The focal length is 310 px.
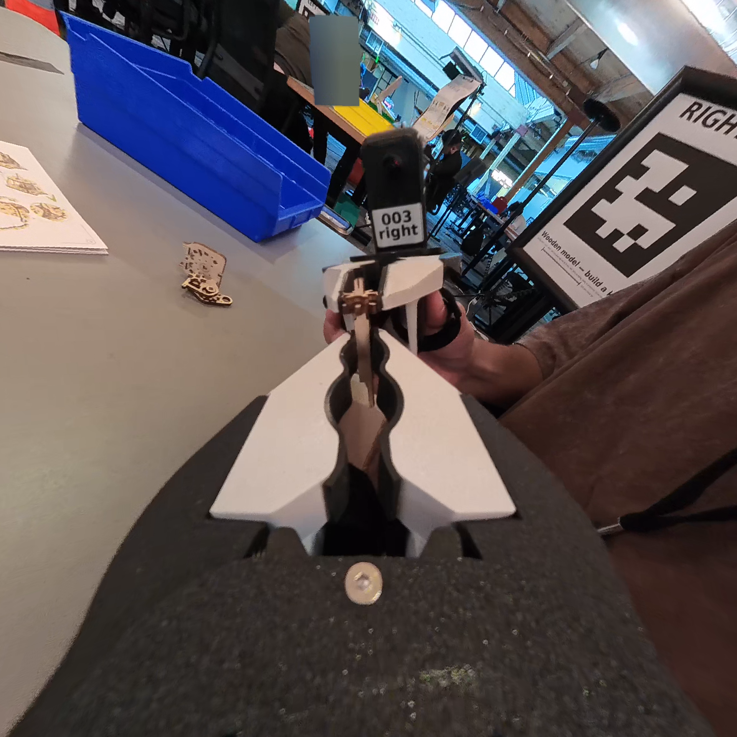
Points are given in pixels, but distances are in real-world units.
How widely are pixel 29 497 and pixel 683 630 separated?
0.335 metres

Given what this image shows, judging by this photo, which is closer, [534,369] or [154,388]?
[154,388]

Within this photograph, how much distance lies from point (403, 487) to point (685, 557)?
21.3cm

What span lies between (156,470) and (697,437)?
13.56 inches

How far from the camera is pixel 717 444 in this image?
19.0cm

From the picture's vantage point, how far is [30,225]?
0.257 m

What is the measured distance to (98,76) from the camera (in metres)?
0.366

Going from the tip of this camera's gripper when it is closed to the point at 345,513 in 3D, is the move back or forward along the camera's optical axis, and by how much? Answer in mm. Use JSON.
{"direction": "forward", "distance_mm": 78}

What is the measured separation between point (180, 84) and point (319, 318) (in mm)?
481

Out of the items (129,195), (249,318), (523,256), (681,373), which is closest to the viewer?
(681,373)

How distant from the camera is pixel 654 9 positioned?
8.588 feet

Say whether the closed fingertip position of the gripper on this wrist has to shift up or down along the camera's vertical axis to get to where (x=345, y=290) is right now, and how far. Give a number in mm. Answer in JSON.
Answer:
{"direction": "up", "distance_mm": 20}

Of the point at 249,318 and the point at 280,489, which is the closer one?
the point at 280,489

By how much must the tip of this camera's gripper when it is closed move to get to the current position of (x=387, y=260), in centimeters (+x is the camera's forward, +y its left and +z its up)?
(6.7, -1.3, 6.3)

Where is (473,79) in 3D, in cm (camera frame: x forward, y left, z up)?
(206.1, -70.2, 192.8)

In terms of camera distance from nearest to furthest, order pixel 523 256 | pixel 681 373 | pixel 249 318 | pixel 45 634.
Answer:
pixel 45 634
pixel 681 373
pixel 249 318
pixel 523 256

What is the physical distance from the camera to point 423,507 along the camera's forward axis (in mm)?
68

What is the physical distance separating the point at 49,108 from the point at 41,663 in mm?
583

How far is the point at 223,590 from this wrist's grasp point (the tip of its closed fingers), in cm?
11.7

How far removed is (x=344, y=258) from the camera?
60.1 cm

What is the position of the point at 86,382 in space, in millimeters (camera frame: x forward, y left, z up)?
(204, 186, -9)

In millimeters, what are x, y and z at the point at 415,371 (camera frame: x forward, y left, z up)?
(107, -16, -1)

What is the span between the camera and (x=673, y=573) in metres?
0.172

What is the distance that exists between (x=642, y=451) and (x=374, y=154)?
0.936 ft

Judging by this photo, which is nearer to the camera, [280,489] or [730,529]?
[280,489]

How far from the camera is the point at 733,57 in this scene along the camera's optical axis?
2.429 meters

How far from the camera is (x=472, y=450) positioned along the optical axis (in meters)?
0.078
